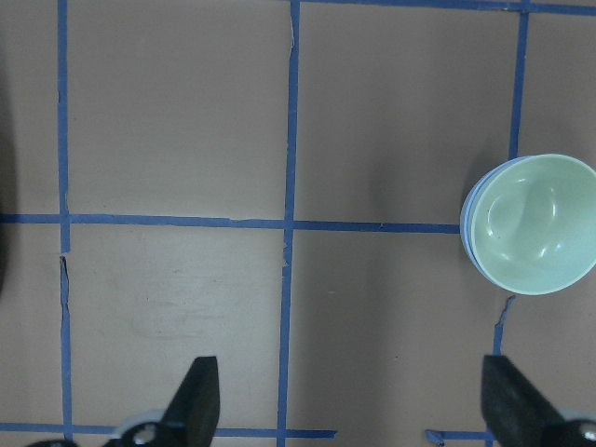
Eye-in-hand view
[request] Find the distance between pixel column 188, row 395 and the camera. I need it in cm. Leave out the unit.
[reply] 12.1
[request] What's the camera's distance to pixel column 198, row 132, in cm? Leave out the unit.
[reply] 46.2
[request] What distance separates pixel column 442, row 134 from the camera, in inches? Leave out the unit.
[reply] 18.4
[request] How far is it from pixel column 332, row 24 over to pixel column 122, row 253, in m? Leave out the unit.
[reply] 0.334
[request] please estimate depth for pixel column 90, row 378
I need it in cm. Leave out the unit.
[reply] 48.6
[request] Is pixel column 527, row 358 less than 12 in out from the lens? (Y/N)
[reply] N.
